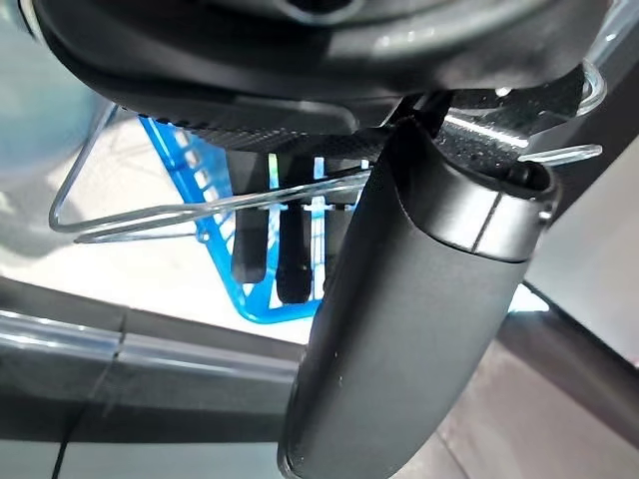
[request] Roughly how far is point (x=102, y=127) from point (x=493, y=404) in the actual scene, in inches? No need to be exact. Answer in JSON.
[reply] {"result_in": 49}
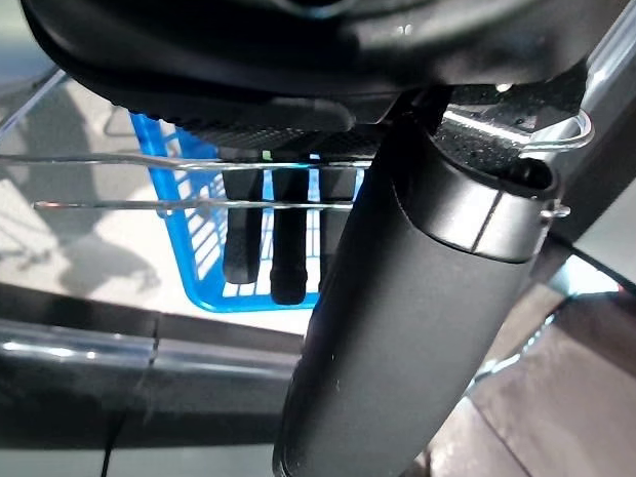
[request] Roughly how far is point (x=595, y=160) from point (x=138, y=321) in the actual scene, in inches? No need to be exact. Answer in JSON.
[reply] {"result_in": 39}
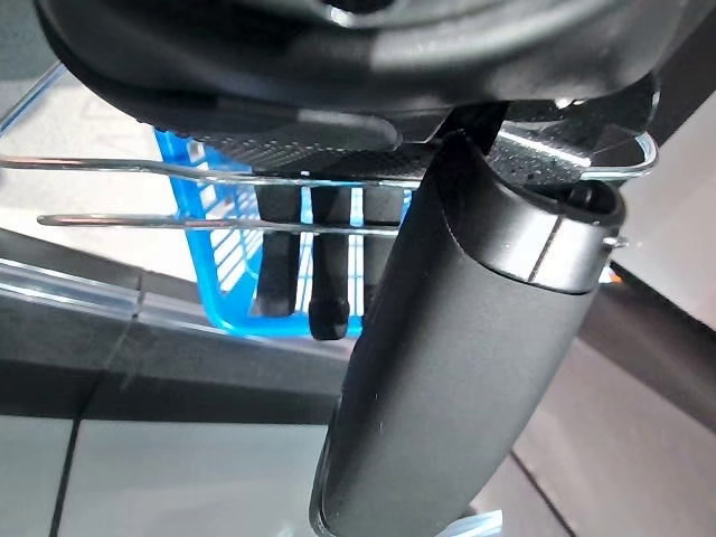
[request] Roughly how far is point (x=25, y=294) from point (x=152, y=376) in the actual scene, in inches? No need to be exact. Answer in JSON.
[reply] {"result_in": 11}
